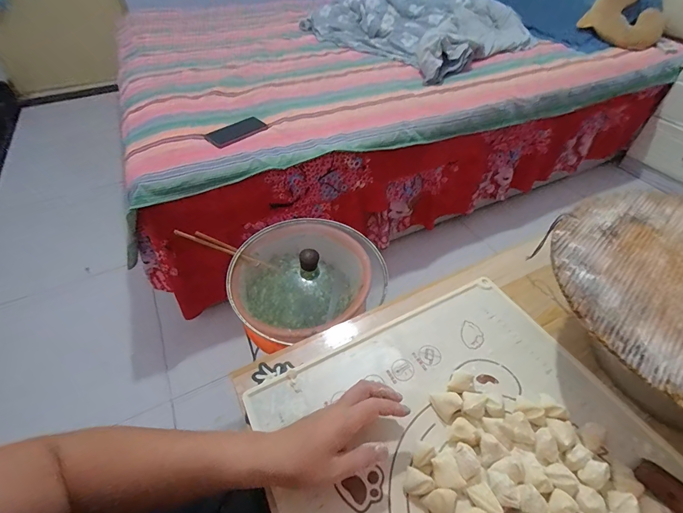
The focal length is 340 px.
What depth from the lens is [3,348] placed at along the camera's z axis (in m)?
1.275

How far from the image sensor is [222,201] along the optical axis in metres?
0.891

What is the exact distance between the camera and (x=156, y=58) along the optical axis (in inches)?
54.10

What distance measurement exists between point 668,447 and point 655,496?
75 mm

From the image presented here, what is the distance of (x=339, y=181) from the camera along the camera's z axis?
1.015m

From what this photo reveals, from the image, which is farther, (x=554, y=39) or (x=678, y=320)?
(x=554, y=39)

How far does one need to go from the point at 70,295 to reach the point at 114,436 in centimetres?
129.3

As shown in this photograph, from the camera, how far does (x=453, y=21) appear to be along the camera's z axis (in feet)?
4.906

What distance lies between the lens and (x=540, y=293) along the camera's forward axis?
0.534 m

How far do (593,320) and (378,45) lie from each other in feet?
4.634

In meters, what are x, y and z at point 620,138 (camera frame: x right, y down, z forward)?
(1.312, -0.551, 1.606)

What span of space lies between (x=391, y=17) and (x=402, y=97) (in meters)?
0.649

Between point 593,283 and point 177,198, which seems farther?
point 177,198

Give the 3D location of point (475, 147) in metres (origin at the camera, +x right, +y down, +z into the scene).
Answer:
(0.456, -0.372, 1.167)

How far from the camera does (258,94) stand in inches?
43.91

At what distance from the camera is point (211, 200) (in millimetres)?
874

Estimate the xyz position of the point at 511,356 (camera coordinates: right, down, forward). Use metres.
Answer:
(0.226, 0.133, 0.456)

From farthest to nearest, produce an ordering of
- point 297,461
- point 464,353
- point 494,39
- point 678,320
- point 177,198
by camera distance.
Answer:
1. point 494,39
2. point 177,198
3. point 464,353
4. point 678,320
5. point 297,461

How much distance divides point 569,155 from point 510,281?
124.9cm

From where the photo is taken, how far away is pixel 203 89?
1085mm

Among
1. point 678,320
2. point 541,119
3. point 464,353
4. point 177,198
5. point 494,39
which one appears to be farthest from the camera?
point 494,39

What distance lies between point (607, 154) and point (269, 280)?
178.8 cm
